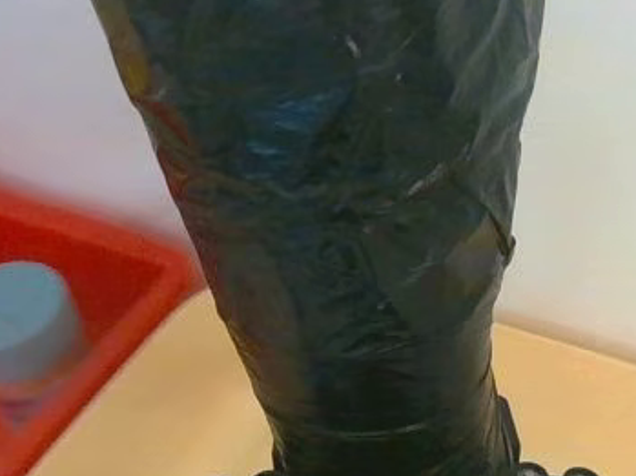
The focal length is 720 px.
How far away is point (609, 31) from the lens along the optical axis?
0.646 ft

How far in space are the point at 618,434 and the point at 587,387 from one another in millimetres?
27

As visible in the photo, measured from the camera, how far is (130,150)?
1.138 feet

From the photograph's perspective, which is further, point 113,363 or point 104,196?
point 104,196

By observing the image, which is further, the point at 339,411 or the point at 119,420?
the point at 119,420

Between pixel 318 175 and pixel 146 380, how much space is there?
224 mm

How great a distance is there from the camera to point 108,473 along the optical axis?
0.274 m

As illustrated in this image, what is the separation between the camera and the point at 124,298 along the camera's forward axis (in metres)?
0.347

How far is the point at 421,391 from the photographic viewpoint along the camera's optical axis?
103 millimetres

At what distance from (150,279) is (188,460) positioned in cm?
8.4

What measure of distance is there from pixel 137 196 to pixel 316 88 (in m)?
0.304

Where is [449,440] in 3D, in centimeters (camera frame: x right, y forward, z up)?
(2.2, 11.4, -3.3)

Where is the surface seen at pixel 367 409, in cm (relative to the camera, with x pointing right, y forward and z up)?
(0.7, 10.4, -2.5)

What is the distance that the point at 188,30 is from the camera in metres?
0.073

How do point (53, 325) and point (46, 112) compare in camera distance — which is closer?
point (53, 325)

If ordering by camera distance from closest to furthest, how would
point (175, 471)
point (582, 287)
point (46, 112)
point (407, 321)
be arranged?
point (407, 321)
point (582, 287)
point (175, 471)
point (46, 112)

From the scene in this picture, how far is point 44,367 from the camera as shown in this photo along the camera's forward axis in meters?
0.293

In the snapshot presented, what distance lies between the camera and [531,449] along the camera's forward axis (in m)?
0.306

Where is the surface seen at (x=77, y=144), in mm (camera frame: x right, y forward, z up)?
(-117, 364, 45)

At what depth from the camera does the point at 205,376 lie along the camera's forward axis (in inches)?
12.46

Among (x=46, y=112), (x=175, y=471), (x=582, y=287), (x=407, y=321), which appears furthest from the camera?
(x=46, y=112)
